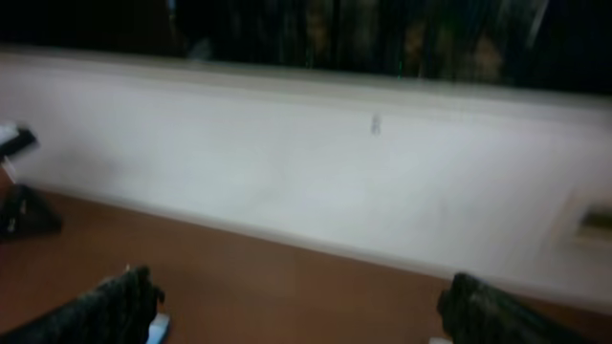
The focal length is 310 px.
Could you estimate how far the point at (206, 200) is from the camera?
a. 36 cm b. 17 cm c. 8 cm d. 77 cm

d. 77 cm

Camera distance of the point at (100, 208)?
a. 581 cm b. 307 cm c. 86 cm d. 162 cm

c. 86 cm

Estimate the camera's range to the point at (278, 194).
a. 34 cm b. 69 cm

b. 69 cm

